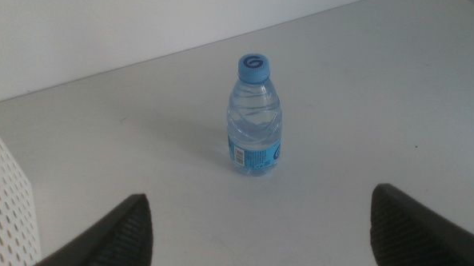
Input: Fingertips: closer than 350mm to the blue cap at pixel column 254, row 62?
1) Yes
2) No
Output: 1
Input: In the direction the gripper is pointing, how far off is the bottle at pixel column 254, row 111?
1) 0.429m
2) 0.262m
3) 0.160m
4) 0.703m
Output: 2
